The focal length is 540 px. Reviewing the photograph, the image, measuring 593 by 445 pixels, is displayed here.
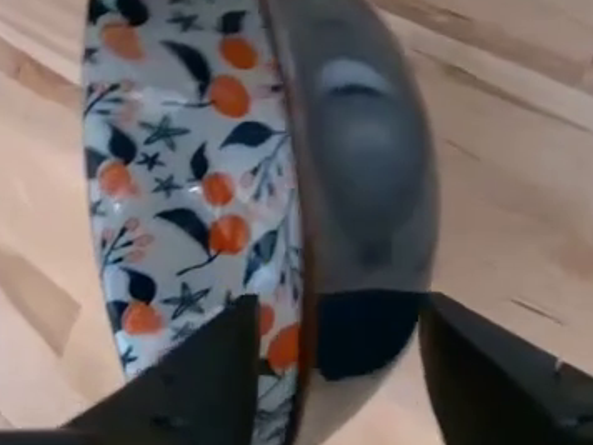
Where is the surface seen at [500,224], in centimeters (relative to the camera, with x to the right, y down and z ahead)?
(7.2, 0.1, 19.1)

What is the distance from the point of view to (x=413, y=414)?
0.665 feet

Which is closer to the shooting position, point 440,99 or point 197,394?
point 197,394

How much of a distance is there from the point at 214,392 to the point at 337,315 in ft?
0.065

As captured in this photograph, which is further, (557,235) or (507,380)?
(557,235)

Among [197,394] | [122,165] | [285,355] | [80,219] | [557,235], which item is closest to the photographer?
[197,394]

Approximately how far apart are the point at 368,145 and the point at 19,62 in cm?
27.2

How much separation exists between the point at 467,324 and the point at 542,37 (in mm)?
138

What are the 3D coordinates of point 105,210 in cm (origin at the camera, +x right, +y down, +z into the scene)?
(-5.7, -0.3, 16.2)

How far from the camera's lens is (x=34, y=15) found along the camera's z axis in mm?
283

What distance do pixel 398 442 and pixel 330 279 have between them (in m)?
0.157

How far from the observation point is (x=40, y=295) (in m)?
0.281

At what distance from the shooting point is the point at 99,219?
162mm

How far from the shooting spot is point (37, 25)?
28.2 cm

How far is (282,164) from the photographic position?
154 millimetres

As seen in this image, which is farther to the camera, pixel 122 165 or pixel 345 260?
pixel 122 165

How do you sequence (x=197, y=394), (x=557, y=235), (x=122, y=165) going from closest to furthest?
1. (x=197, y=394)
2. (x=122, y=165)
3. (x=557, y=235)

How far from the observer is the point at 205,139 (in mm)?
162

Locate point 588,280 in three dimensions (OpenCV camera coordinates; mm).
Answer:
(97, 19, 179)

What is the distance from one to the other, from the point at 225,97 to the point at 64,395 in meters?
0.197

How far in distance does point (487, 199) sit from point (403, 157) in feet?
0.388

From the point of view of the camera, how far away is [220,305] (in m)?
0.156

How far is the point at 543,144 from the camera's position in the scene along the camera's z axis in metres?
0.185
